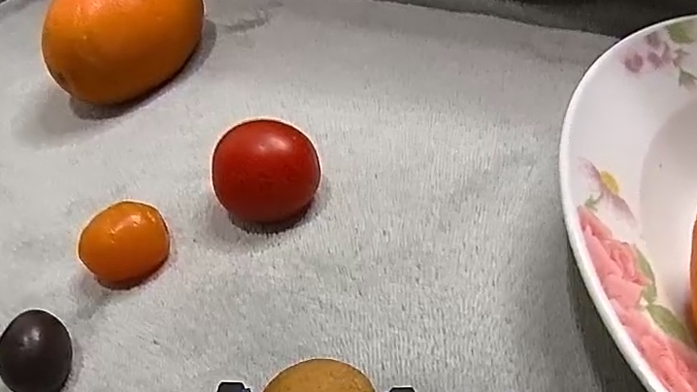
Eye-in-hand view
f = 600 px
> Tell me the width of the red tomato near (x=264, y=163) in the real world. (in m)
That'd be about 0.032 m.
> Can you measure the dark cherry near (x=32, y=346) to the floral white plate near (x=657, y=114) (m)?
Looks like 0.193 m.
